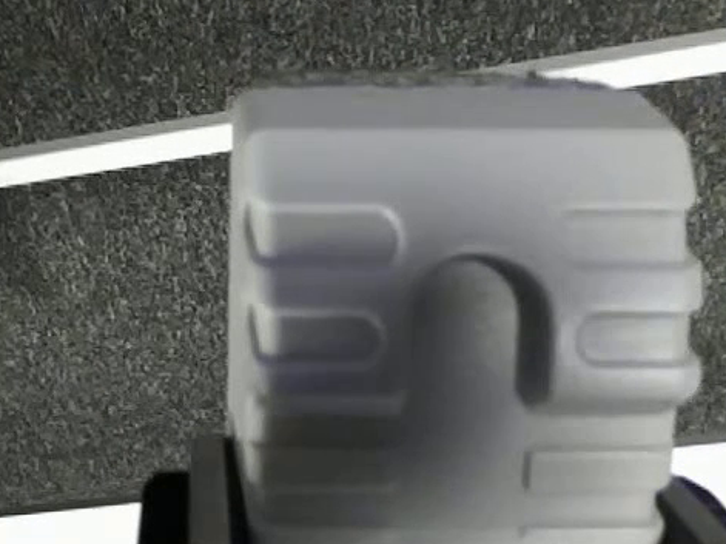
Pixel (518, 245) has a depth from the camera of 13.7 centimeters.
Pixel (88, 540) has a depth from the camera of 47.0 centimeters.
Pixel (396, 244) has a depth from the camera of 13.4 centimeters.
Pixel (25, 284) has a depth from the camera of 124.0 centimeters.
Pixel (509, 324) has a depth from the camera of 13.9 centimeters.
